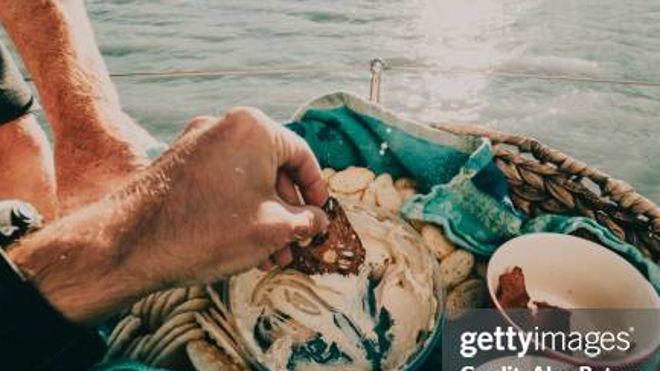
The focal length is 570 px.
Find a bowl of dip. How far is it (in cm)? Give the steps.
Pixel: (345, 313)
Edges: (247, 353), (438, 277)
Apparent span = sqrt((438 - 247)^2 + (353 - 277)^2) = 206 px
Real span ≈ 12.0 cm
Distance from the camera = focal length * real span / apparent span = 570 * 12.0 / 206 = 33.2 cm
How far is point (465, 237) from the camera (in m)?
0.37
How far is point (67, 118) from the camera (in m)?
0.34
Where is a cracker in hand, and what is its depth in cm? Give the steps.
Pixel: (331, 246)
Edges: (305, 272), (351, 223)
Apparent span = sqrt((351 - 305)^2 + (272 - 223)^2) = 67 px
Real span ≈ 3.9 cm
Distance from the camera = focal length * real span / apparent span = 570 * 3.9 / 67 = 33.2 cm
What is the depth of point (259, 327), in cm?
32.3
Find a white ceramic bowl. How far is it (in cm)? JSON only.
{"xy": [586, 290], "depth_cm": 35.7}
